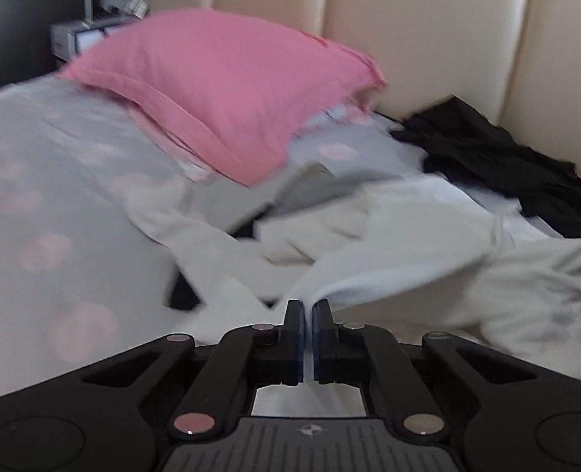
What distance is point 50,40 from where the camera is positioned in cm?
168.5

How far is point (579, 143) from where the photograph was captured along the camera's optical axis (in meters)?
0.57

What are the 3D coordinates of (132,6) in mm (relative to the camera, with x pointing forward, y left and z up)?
(1484, 740, 1039)

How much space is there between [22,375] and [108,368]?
12.18 inches

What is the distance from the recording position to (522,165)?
0.58 m

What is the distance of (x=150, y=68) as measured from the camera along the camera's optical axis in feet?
2.42

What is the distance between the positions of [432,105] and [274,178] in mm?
377

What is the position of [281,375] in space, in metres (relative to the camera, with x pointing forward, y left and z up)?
(0.098, 0.003, -0.036)

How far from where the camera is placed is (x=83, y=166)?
60.6cm

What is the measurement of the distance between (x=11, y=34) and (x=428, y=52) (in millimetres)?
2066

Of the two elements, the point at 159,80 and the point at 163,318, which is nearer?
the point at 163,318

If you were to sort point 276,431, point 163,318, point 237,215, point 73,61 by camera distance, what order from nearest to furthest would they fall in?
1. point 276,431
2. point 163,318
3. point 237,215
4. point 73,61

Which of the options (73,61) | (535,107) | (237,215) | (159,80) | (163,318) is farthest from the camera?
(73,61)

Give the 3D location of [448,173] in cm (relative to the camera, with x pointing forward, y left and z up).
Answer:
(62.2, -26.4, 10.5)

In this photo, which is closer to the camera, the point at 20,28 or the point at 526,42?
the point at 526,42

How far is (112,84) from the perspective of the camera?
82.3 centimetres

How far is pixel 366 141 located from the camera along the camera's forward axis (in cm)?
74.1

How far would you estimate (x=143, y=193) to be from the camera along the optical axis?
1.763 feet

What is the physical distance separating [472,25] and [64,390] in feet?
2.67

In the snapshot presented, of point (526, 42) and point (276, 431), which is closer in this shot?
point (276, 431)

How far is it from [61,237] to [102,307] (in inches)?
5.96

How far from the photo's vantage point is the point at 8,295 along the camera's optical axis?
1.186 ft

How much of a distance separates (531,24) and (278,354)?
29.58 inches
